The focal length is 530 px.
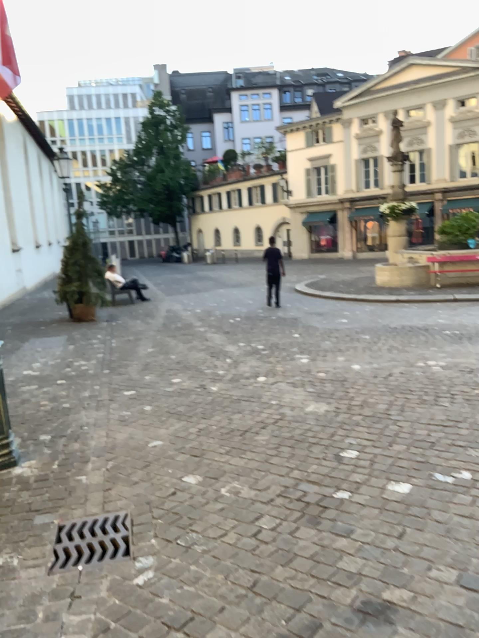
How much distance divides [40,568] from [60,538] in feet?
0.85

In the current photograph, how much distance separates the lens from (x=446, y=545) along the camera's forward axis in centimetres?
235

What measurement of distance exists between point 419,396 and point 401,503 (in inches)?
78.6

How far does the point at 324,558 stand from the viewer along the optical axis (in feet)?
7.60

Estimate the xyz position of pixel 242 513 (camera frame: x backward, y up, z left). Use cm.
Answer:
(-277, -104, -2)

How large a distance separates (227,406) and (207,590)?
103 inches

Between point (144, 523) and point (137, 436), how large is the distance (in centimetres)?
143

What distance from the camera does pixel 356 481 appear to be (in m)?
3.07

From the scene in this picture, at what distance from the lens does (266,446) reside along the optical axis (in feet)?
12.2

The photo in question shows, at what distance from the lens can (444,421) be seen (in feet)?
13.0

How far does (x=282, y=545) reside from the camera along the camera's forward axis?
96.0 inches

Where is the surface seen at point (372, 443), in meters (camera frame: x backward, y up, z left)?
(-3.63, -0.90, -0.91)

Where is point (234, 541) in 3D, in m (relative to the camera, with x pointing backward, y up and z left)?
(-2.50, -1.07, 0.02)

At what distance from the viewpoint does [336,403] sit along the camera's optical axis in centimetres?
458

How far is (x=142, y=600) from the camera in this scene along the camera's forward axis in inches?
82.4

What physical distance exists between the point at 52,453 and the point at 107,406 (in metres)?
1.14

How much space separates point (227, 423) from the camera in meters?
4.27
